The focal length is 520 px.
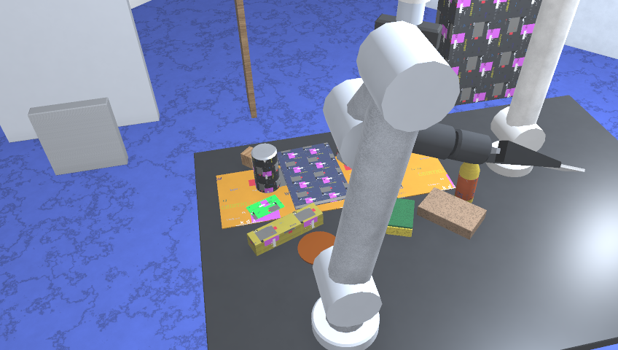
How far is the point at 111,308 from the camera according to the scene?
194.5 centimetres

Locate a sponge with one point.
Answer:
(401,218)

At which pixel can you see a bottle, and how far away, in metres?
(467, 181), 1.281 metres

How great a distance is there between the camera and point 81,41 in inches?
97.01

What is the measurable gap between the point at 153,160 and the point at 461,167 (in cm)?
173.8

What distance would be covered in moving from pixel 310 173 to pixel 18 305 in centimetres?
132.4

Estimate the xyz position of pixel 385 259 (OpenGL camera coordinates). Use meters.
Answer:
(0.178, -0.196, -1.208)

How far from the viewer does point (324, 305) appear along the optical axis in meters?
0.953

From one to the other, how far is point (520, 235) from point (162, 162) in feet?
5.945

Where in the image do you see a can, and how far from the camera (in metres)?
[265, 168], 1.322 metres

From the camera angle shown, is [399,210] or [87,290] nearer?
[399,210]

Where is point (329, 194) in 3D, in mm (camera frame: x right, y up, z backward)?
(54, -50, -1353)

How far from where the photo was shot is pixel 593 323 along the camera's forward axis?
1068 mm

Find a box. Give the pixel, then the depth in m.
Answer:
(451, 213), 1.270 m

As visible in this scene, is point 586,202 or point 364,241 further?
point 586,202

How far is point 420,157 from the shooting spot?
147.5 cm

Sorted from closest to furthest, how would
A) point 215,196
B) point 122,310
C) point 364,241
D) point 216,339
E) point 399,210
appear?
point 364,241 → point 216,339 → point 399,210 → point 215,196 → point 122,310

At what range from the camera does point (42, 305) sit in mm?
1963

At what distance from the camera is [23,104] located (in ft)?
8.557

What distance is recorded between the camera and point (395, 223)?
1244 millimetres

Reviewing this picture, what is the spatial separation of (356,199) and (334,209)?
0.521m
